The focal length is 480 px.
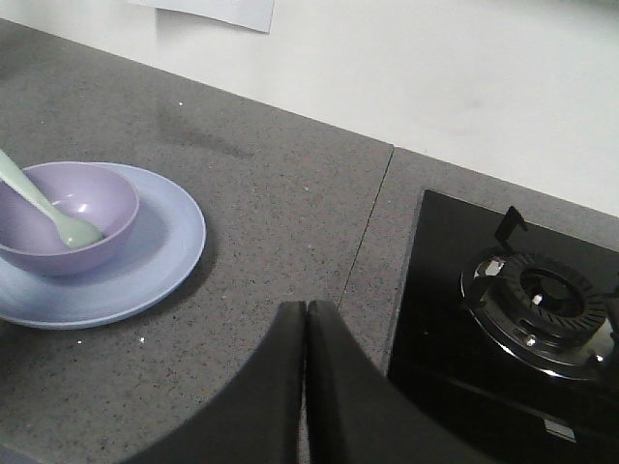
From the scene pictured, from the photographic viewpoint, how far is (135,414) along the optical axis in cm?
35.7

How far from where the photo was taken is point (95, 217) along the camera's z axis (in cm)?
49.5

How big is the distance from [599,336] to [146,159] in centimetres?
54.4

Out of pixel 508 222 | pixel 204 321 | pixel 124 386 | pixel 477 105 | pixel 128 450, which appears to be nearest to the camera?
pixel 128 450

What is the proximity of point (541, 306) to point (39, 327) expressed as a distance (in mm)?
458

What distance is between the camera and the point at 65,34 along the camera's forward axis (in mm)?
807

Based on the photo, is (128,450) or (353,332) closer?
(128,450)

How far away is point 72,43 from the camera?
2.636 feet

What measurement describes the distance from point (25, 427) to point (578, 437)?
0.434 meters

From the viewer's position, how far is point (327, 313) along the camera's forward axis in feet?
0.356

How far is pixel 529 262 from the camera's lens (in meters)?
0.529

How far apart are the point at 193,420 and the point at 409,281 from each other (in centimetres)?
46.3

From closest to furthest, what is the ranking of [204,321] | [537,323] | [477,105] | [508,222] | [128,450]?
[128,450]
[204,321]
[537,323]
[508,222]
[477,105]

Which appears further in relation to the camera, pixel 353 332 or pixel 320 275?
pixel 320 275

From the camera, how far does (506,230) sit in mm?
568

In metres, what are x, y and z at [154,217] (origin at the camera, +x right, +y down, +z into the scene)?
(-0.171, -0.001, 0.508)

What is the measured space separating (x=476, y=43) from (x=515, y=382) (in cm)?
42.9

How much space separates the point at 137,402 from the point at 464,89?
56.2cm

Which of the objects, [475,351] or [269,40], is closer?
[475,351]

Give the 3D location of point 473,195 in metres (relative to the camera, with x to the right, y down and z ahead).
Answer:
(0.225, -0.032, 0.680)

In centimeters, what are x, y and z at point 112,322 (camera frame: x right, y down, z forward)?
(-17.4, 9.0, 41.2)

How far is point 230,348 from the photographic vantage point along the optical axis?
16.30 inches

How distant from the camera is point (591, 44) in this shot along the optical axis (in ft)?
1.967
